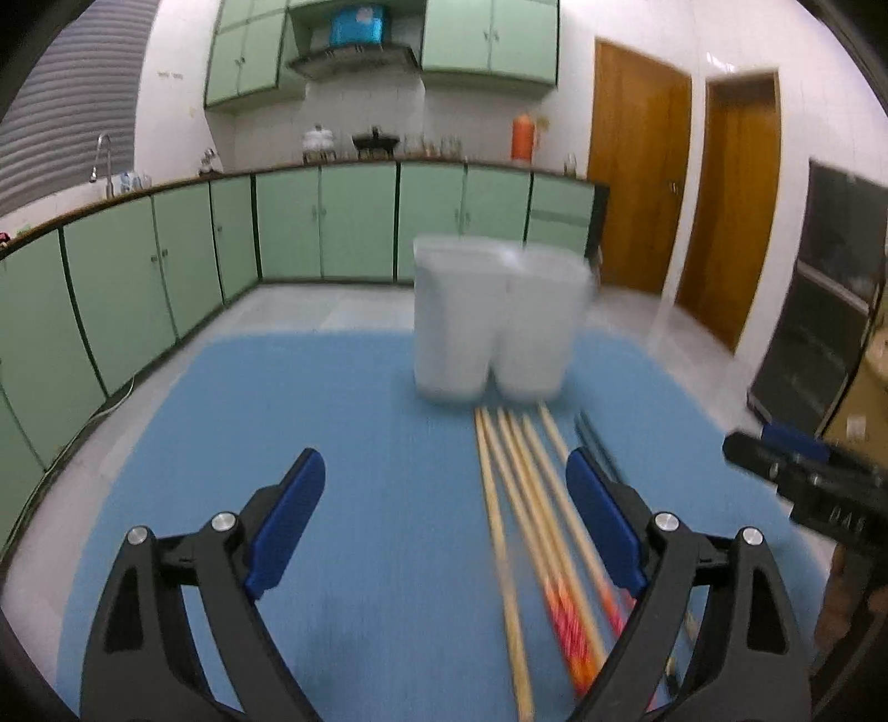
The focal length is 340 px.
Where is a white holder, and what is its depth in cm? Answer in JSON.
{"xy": [494, 321], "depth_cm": 26.4}
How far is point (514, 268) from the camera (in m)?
0.24
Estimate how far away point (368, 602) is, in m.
0.14
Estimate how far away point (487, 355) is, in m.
0.28
